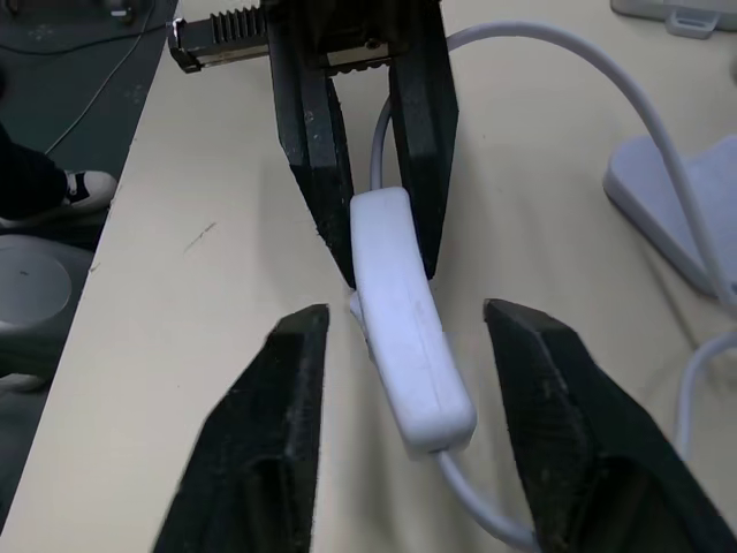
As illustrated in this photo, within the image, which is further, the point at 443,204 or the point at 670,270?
the point at 670,270

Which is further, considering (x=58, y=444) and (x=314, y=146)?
(x=58, y=444)

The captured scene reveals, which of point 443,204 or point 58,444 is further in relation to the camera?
point 58,444

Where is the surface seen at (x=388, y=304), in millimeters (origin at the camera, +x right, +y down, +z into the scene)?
(5, 5, 89)

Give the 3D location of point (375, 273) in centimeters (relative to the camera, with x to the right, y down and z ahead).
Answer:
(0.3, -0.1, 9.3)

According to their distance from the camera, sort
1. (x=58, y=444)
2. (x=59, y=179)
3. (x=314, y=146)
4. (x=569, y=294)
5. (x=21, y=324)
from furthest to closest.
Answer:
1. (x=59, y=179)
2. (x=21, y=324)
3. (x=569, y=294)
4. (x=58, y=444)
5. (x=314, y=146)

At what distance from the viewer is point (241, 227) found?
193 millimetres

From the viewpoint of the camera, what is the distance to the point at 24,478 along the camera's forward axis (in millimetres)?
148

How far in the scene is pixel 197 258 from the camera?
18.6 cm

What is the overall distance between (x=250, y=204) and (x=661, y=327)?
172mm

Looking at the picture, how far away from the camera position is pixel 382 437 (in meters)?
0.152

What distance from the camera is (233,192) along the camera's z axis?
201 mm

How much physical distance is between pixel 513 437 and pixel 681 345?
0.115 meters

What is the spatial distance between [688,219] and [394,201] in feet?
0.454

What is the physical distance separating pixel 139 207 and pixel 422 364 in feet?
0.543

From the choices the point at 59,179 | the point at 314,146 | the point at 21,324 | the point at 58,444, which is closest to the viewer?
the point at 314,146

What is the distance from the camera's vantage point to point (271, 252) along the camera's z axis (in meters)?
0.187

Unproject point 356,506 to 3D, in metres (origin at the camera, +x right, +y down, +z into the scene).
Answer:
(-0.002, 0.072, 0.142)

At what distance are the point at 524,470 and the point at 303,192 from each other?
7.7 cm

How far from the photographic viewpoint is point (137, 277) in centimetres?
18.2

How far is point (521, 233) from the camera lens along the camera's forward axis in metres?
0.191

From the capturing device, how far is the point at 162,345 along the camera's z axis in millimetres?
168

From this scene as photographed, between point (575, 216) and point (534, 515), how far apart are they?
14.8 centimetres
